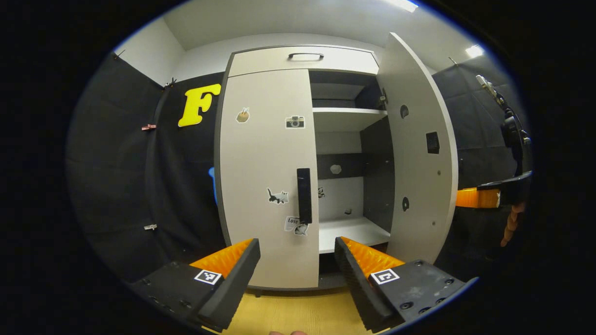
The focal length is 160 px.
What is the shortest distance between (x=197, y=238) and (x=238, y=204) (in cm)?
71.0

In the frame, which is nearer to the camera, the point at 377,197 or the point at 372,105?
the point at 372,105

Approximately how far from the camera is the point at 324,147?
683 mm

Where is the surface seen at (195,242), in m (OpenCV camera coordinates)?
(-0.652, 0.548, 0.731)

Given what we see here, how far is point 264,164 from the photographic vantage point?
15.03 inches

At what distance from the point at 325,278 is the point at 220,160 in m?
0.64

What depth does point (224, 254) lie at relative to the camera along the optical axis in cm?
9.9

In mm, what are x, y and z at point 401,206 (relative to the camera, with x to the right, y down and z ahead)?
(287, 123, 354)

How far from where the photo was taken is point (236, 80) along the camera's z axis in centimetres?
38.5

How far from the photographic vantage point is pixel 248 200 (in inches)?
14.99

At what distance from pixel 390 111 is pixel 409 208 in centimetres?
31.0

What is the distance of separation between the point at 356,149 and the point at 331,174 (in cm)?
17.7

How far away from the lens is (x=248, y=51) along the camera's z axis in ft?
1.29

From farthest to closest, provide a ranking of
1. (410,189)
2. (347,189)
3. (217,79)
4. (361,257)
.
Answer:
(217,79), (347,189), (410,189), (361,257)

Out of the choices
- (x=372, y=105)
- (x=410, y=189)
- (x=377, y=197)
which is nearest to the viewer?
(x=410, y=189)

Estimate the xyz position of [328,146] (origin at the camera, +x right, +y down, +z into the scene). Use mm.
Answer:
(135, -106, 683)

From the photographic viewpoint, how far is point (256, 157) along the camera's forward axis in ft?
1.25

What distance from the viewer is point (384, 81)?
0.35 meters

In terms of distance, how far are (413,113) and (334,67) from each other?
289mm

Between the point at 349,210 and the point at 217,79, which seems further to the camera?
the point at 217,79

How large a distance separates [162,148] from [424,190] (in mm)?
1240

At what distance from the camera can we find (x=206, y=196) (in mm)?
746
